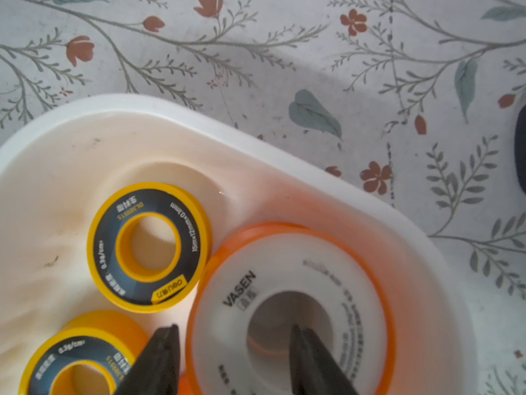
(1) Suppose the yellow sealing tape spool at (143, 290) moved straight down the image without any sideways drift. Would it end up in the right half of the frame?
Solution: No
(2) Hit the yellow sealing tape spool sideways toward the nearest side edge of the frame. Which way is that, right or left?
Solution: Left
(3) Drag the white storage box at (8, 283) horizontally toward the nearest side edge of the frame. Which of its sides is at the back, left or right?
Solution: Right
(4) To push the white storage box at (8, 283) off the farther of the photo's left and right edges, which side of it do I poke, left or right?
Solution: Left
